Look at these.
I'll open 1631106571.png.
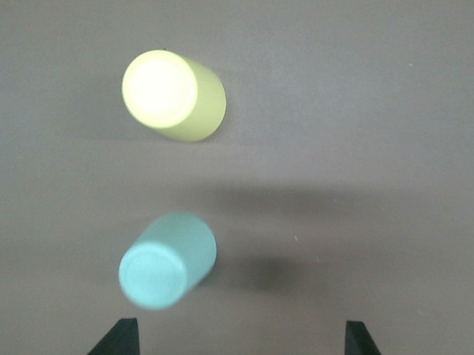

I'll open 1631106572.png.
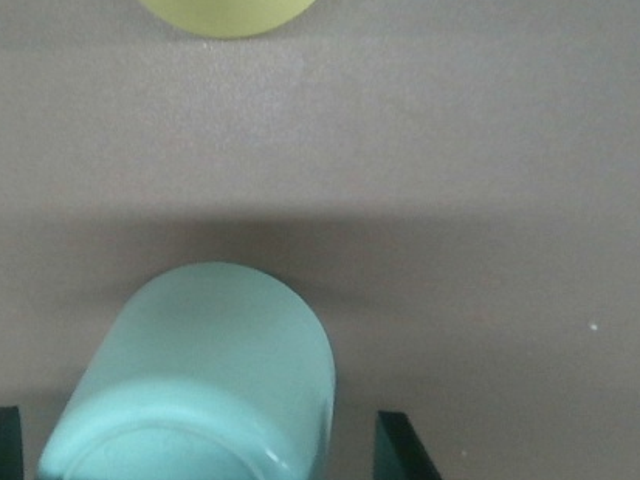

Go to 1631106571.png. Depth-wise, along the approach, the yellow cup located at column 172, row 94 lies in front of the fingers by 4.3in.
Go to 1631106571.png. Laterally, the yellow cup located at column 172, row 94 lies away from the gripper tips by 2.3in to the left.
